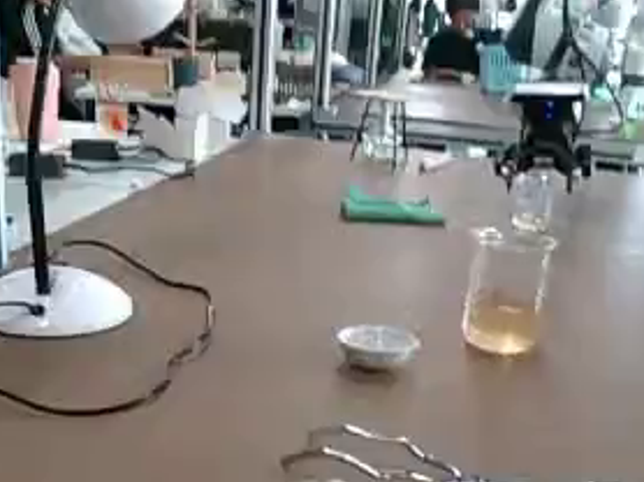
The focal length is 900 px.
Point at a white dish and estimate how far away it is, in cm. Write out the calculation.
Location: (369, 348)
Edges: (341, 348), (418, 348)
Span in the image = 418 - 341 = 77 px
True span ≈ 6.2 cm
Depth = focal length × true span / span in the image = 900 × 6.2 / 77 = 72.5 cm
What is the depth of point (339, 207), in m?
1.355
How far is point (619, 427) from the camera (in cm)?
67.3
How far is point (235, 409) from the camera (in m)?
0.651
